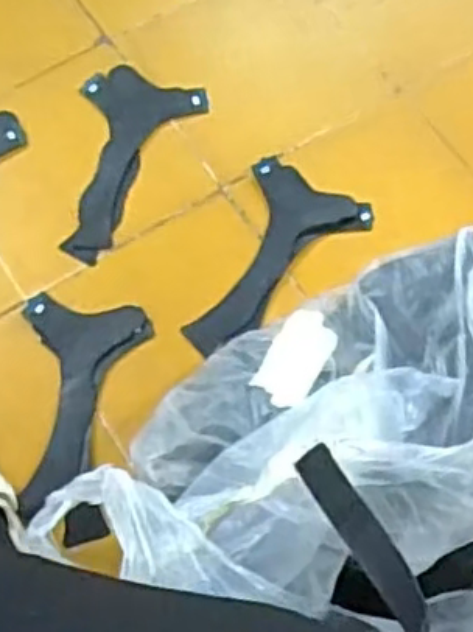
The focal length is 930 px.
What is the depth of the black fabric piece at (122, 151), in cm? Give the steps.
Edge pixels: (198, 87), (75, 259)
True span ≈ 19.0 cm
Span in the image = √((198 − 75)² + (259 − 87)²) = 211 px
Depth = focal length × true span ÷ span in the image = 930 × 19.0 ÷ 211 = 83.7 cm
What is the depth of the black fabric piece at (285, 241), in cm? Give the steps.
Edge pixels: (296, 169), (202, 356)
True span ≈ 18.0 cm
Span in the image = √((296 − 202)² + (356 − 169)²) = 209 px
Depth = focal length × true span ÷ span in the image = 930 × 18.0 ÷ 209 = 80.1 cm
